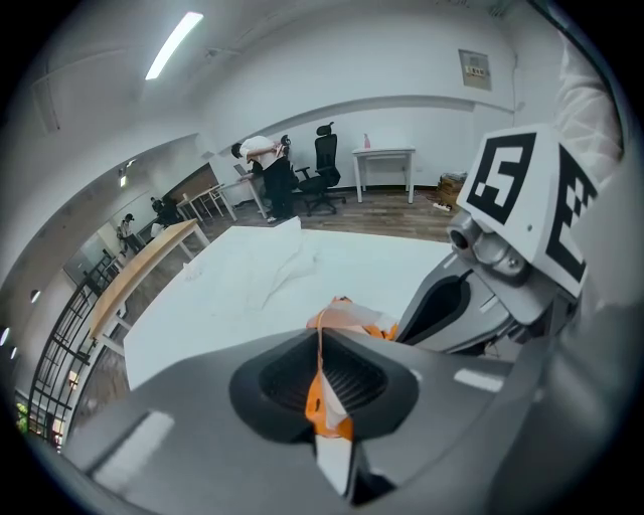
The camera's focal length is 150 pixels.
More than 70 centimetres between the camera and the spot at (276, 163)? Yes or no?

Yes.

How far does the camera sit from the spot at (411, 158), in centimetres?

Approx. 137.3 centimetres.

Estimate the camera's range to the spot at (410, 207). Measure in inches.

Approx. 62.6 inches.

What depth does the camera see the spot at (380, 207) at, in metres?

Approx. 1.720 metres.

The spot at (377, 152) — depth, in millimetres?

Approx. 1404 millimetres.

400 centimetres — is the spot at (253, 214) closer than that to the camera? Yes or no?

Yes.

